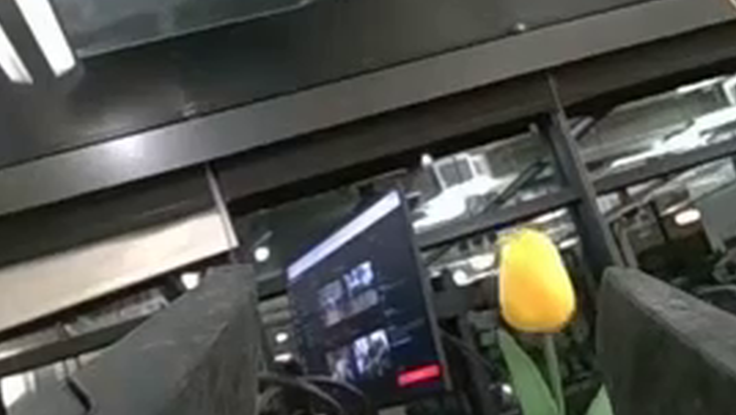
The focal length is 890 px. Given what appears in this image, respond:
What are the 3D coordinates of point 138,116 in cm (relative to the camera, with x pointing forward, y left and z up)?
(367.2, 95.0, 37.9)

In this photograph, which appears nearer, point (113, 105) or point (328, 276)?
point (328, 276)

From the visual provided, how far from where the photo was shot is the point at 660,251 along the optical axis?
13.819 ft

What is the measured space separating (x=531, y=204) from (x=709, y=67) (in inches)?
41.30

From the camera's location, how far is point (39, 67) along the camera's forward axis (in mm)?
2658

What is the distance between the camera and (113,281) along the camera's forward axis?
11.995ft

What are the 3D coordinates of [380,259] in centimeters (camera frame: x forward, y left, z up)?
(143.6, -2.0, -8.1)

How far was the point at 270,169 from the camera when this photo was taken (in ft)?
12.354

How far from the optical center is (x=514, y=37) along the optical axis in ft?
12.928

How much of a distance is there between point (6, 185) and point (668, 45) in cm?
295.5

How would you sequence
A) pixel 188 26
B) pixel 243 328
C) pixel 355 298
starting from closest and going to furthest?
pixel 243 328 → pixel 355 298 → pixel 188 26

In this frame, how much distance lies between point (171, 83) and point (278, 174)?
1.933ft

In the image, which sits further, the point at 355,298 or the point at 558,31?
the point at 558,31

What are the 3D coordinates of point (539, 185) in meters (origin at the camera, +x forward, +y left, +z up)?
(4.161, -0.797, 0.108)

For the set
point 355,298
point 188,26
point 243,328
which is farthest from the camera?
point 188,26

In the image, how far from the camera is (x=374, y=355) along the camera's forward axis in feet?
4.838

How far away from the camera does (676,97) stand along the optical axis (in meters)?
4.283

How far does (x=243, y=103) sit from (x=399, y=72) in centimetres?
68.6

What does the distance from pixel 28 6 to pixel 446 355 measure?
159.6 cm

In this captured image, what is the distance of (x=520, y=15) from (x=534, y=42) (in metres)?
0.148

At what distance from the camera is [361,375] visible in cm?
151.8

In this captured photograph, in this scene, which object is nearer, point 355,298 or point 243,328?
point 243,328

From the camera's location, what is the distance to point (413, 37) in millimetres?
3895
